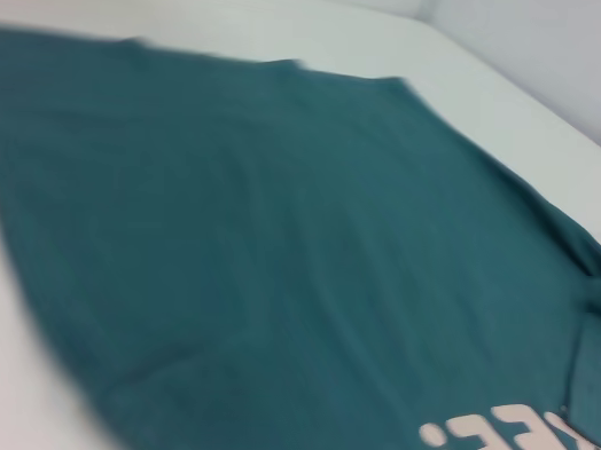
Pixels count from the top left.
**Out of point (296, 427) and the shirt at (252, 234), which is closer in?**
The nearer one is point (296, 427).

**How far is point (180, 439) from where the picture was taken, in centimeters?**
Close to 29.7 cm.

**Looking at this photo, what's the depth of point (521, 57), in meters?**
It's about 1.065 m away.

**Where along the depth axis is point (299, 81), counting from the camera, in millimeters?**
725 mm.

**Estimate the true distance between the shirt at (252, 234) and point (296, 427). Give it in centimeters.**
Roughly 15.5 cm.

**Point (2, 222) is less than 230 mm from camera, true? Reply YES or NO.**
NO

